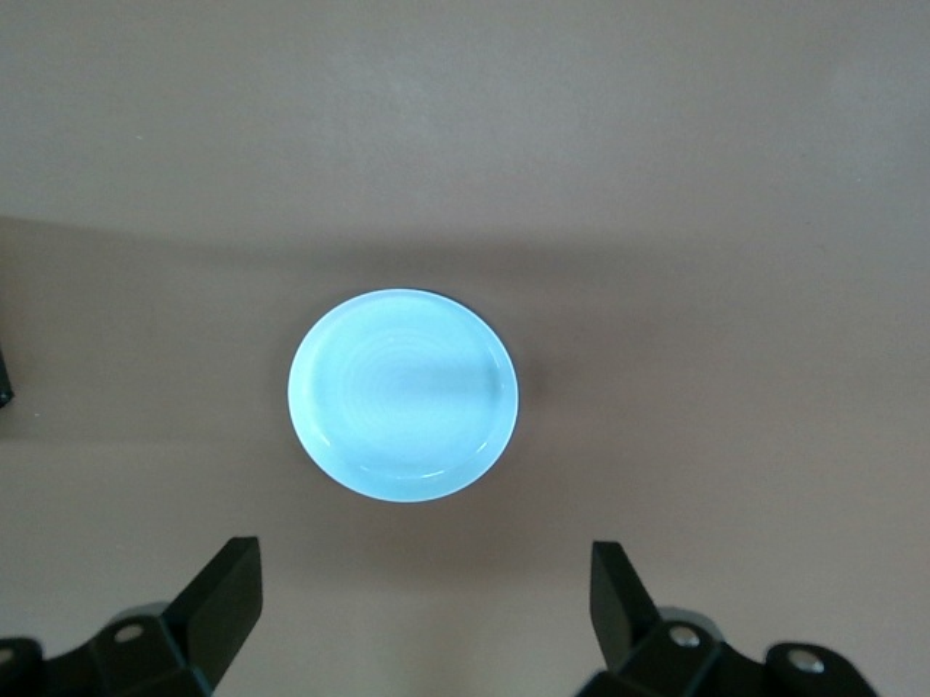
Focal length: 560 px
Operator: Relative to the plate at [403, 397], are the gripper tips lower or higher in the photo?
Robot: lower
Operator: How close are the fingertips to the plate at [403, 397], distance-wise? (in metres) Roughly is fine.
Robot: 0.31
